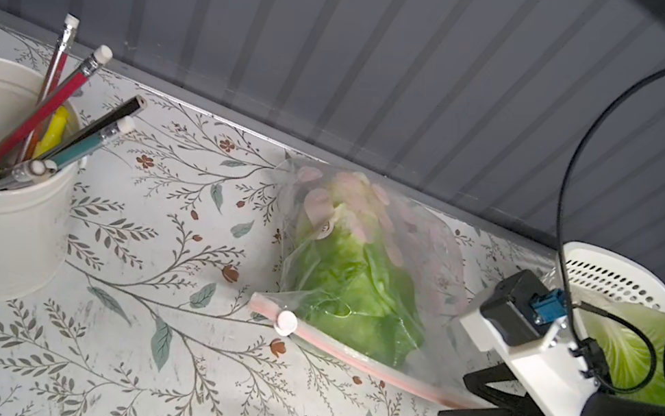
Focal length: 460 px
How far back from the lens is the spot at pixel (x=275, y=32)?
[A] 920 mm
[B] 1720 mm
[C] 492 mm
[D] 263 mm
[C]
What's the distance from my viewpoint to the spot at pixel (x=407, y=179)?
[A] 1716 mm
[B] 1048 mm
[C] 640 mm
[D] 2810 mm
[C]
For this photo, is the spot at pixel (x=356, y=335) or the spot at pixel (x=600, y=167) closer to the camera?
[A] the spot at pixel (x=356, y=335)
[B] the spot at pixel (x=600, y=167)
[A]
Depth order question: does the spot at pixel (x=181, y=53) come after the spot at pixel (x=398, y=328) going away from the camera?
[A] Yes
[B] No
[A]
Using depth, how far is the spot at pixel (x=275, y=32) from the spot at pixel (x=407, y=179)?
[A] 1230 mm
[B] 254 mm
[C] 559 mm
[B]
